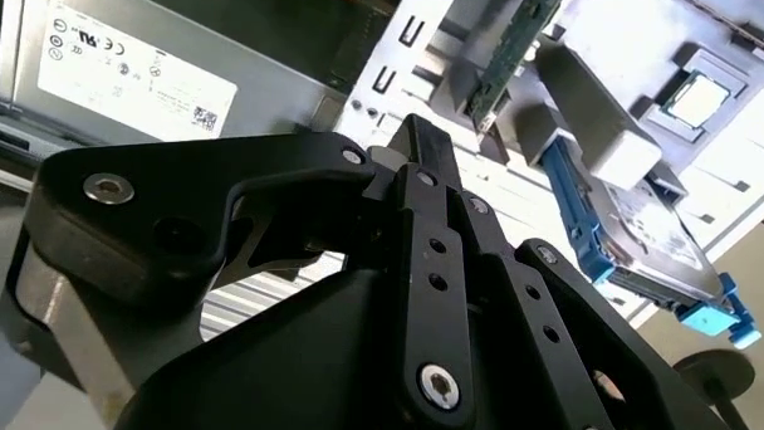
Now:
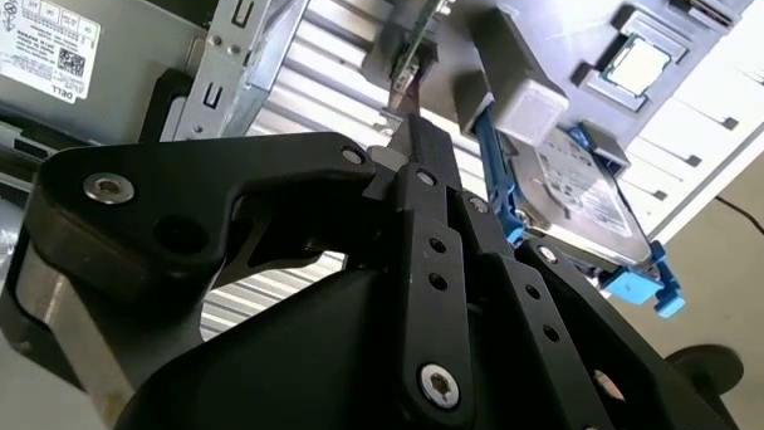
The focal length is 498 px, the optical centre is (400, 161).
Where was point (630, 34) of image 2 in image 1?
[692, 71]
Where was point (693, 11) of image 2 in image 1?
[756, 51]
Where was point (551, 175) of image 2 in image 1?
[623, 209]
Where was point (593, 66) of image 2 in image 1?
[653, 100]
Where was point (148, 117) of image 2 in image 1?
hidden
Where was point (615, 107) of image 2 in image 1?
[673, 139]
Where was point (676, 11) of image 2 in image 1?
[737, 49]
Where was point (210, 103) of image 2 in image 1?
hidden
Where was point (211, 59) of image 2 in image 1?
[347, 121]
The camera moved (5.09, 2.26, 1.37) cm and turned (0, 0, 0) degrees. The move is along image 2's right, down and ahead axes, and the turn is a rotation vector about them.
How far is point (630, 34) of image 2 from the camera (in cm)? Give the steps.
Same point in image 1: (692, 71)
Lens distortion: small
Without the rotation = (692, 71) rotated by (0, 0, 0) degrees = (692, 71)
Disparity in x = 692 - 630 = 62 px
Pixels from centre = 692 - 400 = 292 px
Depth = (focal length * move right - pixels from centre * move ahead) / disparity = (498 * 5.09 - 292 * 1.37) / 62 = (2534.82 - 400.04) / 62 = 2134.78 / 62 = 34.4 cm
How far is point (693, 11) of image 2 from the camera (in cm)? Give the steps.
Same point in image 1: (756, 51)
Lens distortion: small
Without the rotation = (756, 51) rotated by (0, 0, 0) degrees = (756, 51)
Disparity in x = 756 - 693 = 63 px
Pixels from centre = 756 - 400 = 356 px
Depth = (focal length * move right - pixels from centre * move ahead) / disparity = (498 * 5.09 - 356 * 1.37) / 63 = (2534.82 - 487.72) / 63 = 2047.1 / 63 = 32.5 cm
